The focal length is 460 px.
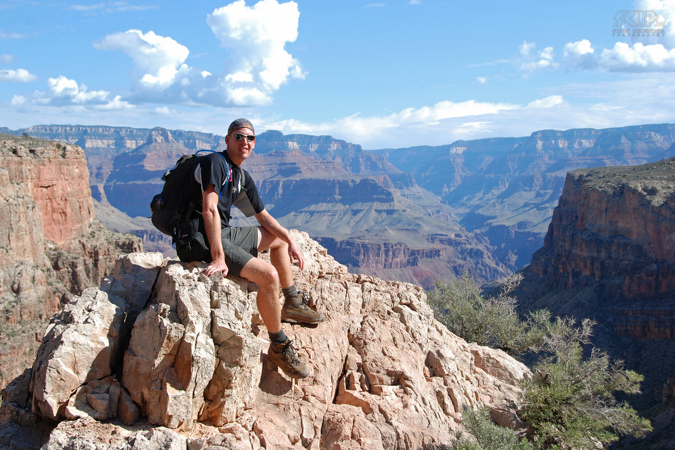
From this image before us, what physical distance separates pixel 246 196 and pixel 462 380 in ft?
16.3

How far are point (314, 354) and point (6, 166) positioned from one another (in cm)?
4353

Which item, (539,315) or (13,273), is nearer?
(539,315)

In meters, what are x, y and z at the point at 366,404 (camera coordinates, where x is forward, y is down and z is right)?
(6.69, 2.59, 0.42)

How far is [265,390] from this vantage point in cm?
641

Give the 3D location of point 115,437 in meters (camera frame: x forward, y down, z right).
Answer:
(4.84, 2.22, -2.32)

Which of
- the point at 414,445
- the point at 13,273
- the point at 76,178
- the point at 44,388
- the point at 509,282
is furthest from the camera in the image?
the point at 76,178

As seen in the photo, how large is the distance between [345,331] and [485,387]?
123 inches

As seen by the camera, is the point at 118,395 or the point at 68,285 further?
the point at 68,285

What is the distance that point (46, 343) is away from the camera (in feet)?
18.1

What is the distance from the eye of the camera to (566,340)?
49.8ft

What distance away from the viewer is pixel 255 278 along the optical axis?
5.95 meters

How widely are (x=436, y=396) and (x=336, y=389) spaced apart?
1712 millimetres

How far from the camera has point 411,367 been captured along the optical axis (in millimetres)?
7621

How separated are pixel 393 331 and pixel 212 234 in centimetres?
385

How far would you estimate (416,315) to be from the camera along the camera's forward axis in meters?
8.63

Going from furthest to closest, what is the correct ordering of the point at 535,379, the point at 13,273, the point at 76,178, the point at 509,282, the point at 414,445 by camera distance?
the point at 76,178 → the point at 13,273 → the point at 509,282 → the point at 535,379 → the point at 414,445

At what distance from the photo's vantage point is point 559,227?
73.2 meters

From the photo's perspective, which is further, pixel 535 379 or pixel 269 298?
pixel 535 379

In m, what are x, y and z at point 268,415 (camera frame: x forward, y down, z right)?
(6.05, 2.48, -0.89)

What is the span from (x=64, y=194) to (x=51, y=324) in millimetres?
47915

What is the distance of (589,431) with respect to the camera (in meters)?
8.53

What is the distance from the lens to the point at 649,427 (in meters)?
11.0
